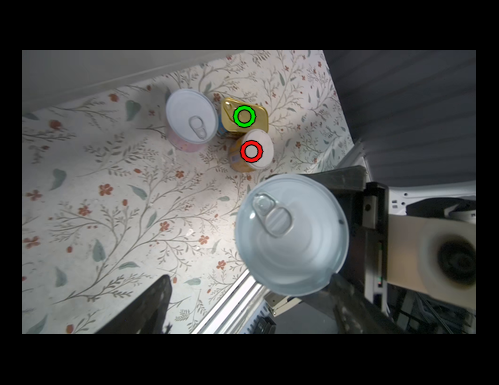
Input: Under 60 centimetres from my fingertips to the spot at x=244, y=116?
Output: Yes
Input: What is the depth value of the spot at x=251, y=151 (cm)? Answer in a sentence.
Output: I'd estimate 27.5 centimetres.
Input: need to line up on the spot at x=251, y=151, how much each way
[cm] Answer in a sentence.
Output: 0.8 centimetres to the right and 2.4 centimetres up should do it.
